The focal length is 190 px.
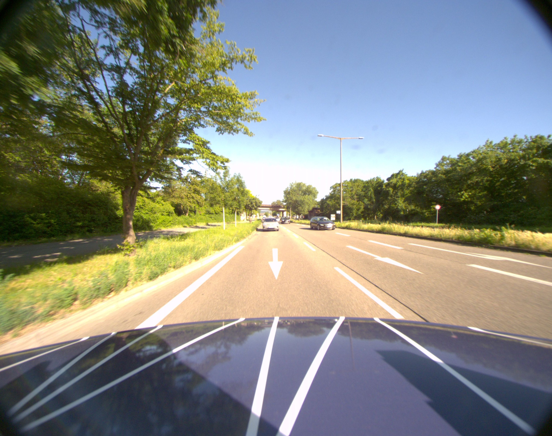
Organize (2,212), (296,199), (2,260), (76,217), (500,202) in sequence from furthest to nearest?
(296,199)
(500,202)
(76,217)
(2,212)
(2,260)

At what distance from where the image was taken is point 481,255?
8.34 meters

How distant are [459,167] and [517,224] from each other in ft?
37.8

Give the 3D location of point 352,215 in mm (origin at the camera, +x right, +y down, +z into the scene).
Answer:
(25371, -1651, 65598)

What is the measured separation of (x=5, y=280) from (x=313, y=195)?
149 feet

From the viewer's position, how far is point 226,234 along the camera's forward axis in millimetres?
16126

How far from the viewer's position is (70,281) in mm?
4762

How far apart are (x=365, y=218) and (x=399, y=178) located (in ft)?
91.5

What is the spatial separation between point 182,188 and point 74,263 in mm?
25758

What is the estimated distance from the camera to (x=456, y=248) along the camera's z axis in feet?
31.5

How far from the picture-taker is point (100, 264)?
6.62 metres

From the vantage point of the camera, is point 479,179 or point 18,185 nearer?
point 18,185

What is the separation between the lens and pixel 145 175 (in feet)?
21.9

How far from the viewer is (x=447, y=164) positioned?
32871 mm

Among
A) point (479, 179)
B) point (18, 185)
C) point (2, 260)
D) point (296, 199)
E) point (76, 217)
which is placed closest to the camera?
point (2, 260)

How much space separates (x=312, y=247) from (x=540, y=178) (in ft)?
94.0

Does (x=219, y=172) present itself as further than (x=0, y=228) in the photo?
No

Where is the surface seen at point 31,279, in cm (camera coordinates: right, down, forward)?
(-625, 152, 493)

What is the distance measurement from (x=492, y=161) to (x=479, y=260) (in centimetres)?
2358

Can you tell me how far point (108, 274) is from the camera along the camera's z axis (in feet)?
16.7

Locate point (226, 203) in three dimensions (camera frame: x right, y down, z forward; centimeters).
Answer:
(-529, -173, 2044)

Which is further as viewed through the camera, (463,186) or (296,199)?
(296,199)

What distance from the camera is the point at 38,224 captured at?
35.2 ft
